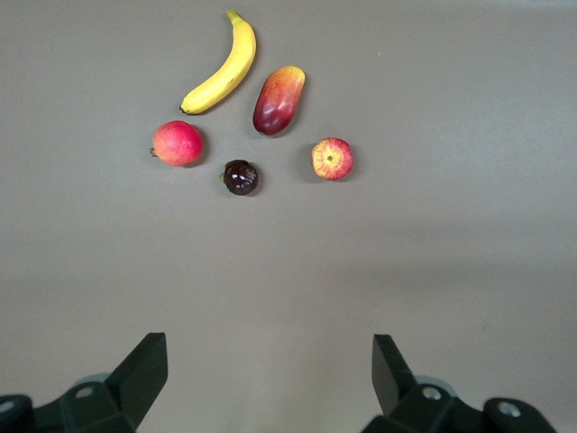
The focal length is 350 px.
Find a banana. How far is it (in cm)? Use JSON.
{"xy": [213, 90], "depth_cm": 58.4}
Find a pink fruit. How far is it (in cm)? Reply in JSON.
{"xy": [177, 142], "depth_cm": 56.6}
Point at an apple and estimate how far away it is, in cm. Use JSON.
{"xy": [331, 153], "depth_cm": 55.8}
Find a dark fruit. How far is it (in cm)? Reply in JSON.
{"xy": [239, 176], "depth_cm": 58.1}
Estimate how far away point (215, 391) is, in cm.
68.0
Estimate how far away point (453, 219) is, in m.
0.622
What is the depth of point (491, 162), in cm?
60.8
